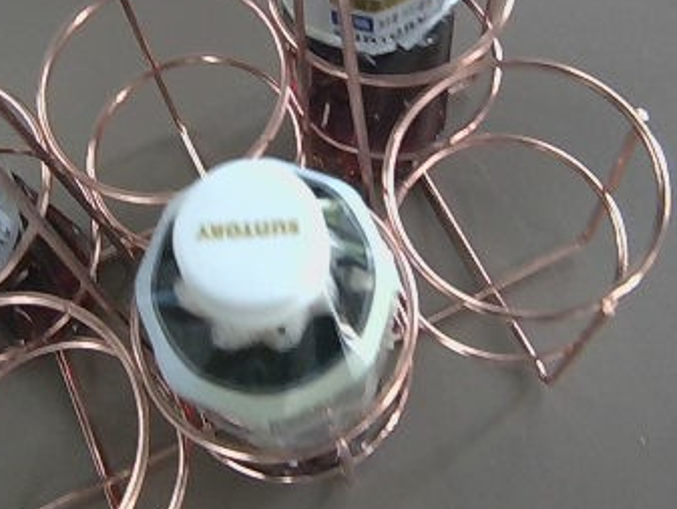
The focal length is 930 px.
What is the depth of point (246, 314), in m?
0.209
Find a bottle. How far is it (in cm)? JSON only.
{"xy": [268, 282], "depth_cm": 20.7}
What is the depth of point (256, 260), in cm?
20.9
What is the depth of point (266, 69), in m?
0.451
